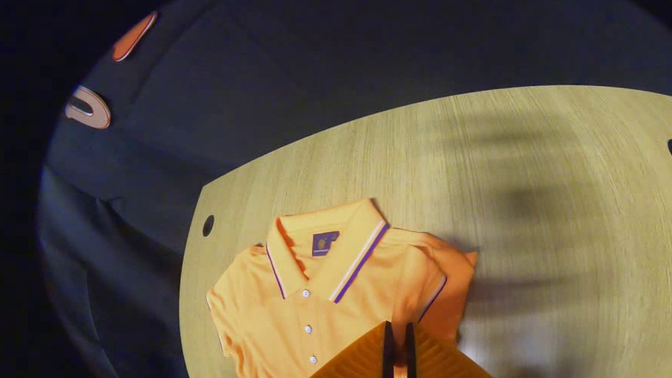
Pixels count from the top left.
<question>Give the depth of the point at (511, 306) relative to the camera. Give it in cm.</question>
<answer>12.8cm</answer>
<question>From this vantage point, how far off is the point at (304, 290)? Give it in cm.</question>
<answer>24.2cm</answer>
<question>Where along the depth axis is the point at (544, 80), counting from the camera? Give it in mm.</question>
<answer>187mm</answer>
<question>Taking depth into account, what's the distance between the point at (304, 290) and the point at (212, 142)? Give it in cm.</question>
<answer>34.2cm</answer>
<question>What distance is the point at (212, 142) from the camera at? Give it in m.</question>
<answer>0.411m</answer>
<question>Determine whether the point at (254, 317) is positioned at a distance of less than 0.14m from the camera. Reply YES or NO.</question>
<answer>NO</answer>
